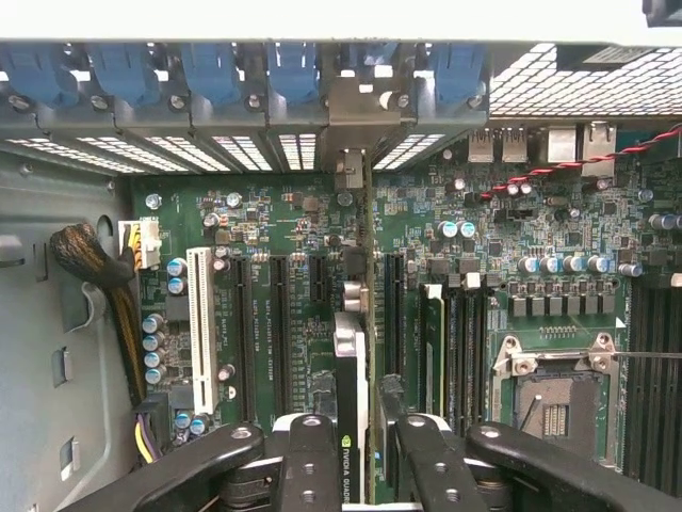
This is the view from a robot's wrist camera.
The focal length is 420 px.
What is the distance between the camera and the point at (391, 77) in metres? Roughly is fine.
0.11
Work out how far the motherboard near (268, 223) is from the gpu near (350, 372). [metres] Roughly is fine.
0.11
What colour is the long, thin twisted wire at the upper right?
The twisted wire is red and black.
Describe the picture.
A black gripper reaches into an open computer case, around an upright NVIDIA Quadro graphics card on a green motherboard.
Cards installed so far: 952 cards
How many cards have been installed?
952 cards
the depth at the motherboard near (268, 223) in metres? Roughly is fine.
0.22
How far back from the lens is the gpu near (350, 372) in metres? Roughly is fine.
0.14
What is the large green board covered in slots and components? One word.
Motherboard
